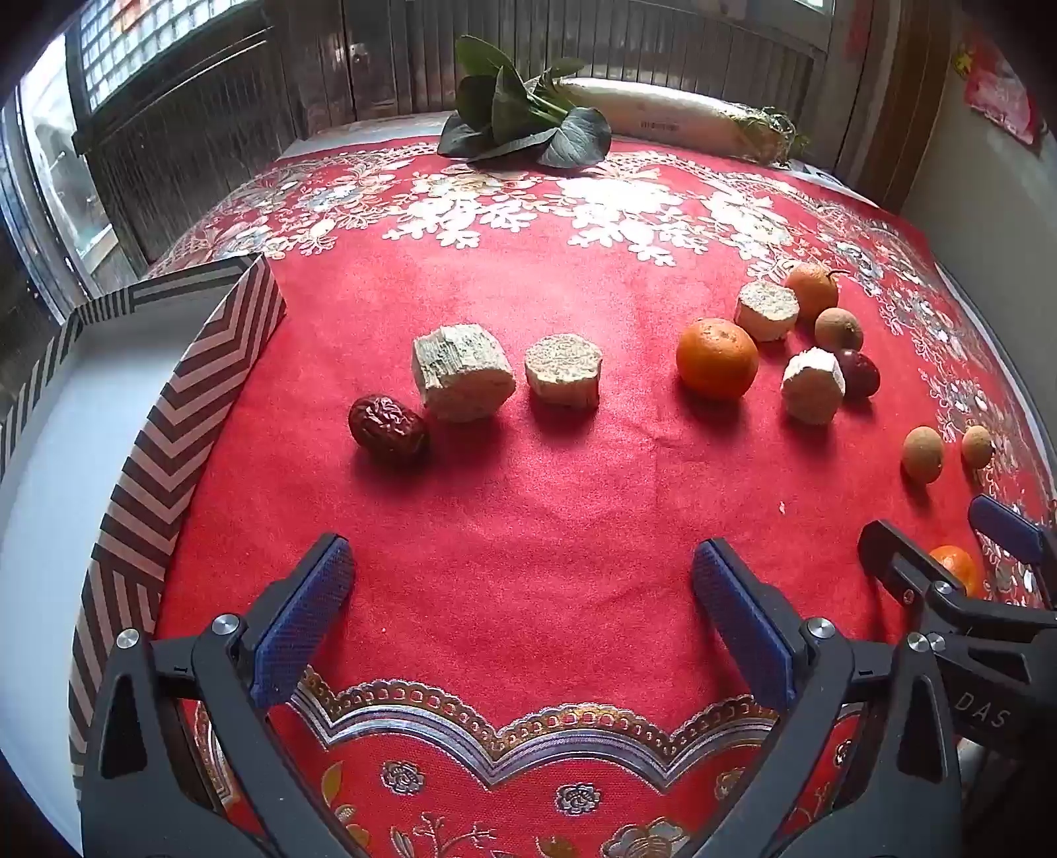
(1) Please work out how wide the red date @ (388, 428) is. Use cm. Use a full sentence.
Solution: The red date @ (388, 428) is roughly 1.9 centimeters across.
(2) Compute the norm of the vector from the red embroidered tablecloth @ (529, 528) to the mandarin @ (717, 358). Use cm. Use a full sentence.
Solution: From the red embroidered tablecloth @ (529, 528) to the mandarin @ (717, 358) it is 8.6 centimeters.
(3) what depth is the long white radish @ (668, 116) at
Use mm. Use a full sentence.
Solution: The long white radish @ (668, 116) sits 307 millimeters from the camera.
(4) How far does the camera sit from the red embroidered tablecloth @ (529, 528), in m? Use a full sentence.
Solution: Along the camera's viewing axis, the red embroidered tablecloth @ (529, 528) is 0.117 meters out.
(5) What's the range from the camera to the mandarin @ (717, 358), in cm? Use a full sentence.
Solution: The mandarin @ (717, 358) sits 12.9 centimeters from the camera.
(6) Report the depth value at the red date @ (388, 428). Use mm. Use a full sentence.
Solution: From the viewpoint of this photo, the red date @ (388, 428) is 120 millimeters away.
